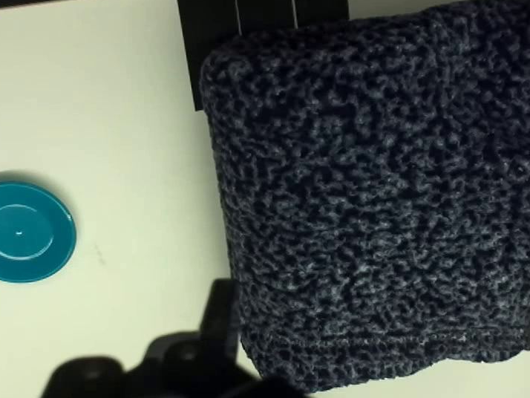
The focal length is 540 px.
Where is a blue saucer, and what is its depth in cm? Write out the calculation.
Pixel: (15, 232)
Edges: (15, 181), (15, 282)
Size in pixels = 282 − 181 = 101 px
True size ≈ 9.5 cm
Distance = focal length × true size / size in pixels = 540 × 9.5 / 101 = 50.8 cm
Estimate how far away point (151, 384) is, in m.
0.11
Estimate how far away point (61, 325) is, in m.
0.54
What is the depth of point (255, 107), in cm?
38.9
